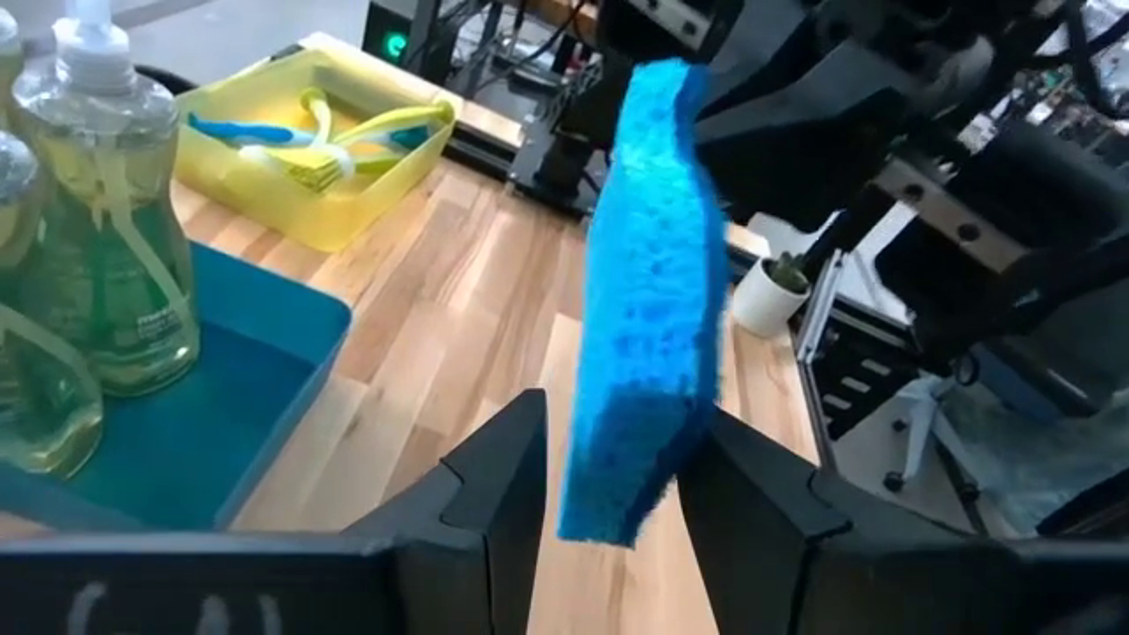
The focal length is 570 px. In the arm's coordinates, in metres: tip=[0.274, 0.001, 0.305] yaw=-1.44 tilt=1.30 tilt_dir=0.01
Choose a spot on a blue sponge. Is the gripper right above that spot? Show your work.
Blue sponge: at (651, 302)
Spot straight below the gripper: (620, 422)
Gap right in the image ≈ -0.011 m (measured parallel to the ground, though from here the point appears right of the landing spot)
Gap up in the image ≈ -0.008 m (measured parallel to the ground, though from here the point appears above the landing spot)
Image right, in the arm's axes = (cos(yaw), sin(yaw)) = (cos(-1.44), sin(-1.44)) = (0.130, -0.991)
Image up, in the arm's axes = (-sin(yaw), cos(yaw)) = (0.991, 0.130)
Move = gap right · image right + gap up · image up = -0.011 · (0.130, -0.991) + (-0.008) · (0.991, 0.130) = (-0.009, 0.010) m
New position = tip + move = (0.274, 0.001) + (-0.009, 0.010) = (0.265, 0.011) m
Distance to move = √((-0.009)² + 0.010²) = 0.013 m
Lined up (within 0.02 m)? 0.013 < 0.02, so yes
